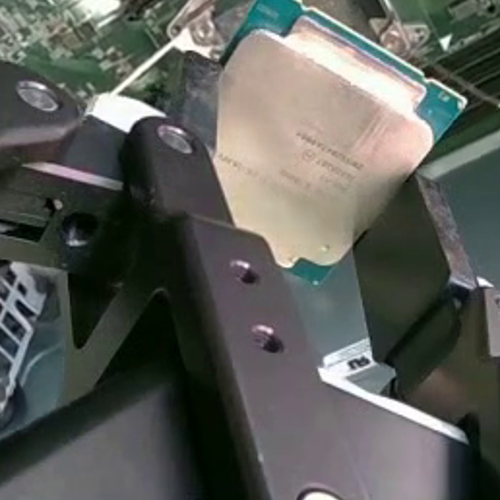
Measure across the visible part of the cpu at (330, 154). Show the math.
Actual size ≈ 4.0 cm
Edges: (218, 85), (392, 193)
Size in pixels = sqrt((392 - 218)^2 + (193 - 85)^2) = 205 px
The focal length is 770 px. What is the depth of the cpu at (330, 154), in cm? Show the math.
Depth = focal length * actual size / size in pixels = 770 * 4.0 / 205 = 15.0 cm
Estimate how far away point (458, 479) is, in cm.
8.5
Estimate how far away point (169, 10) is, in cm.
34.3
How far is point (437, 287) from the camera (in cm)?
12.9
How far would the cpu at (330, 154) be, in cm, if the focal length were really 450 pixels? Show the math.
Depth = focal length * actual size / size in pixels = 450 * 4.0 / 205 = 8.8 cm
